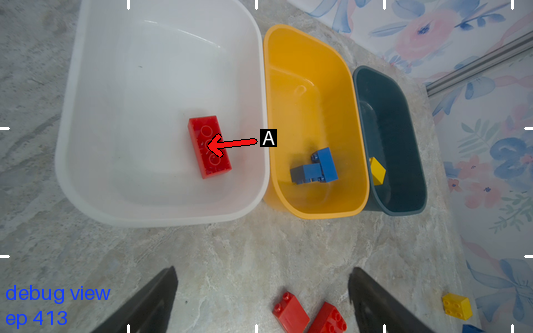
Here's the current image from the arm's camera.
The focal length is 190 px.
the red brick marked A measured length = 6.5 cm
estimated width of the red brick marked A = 3.4 cm
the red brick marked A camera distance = 21.6 cm
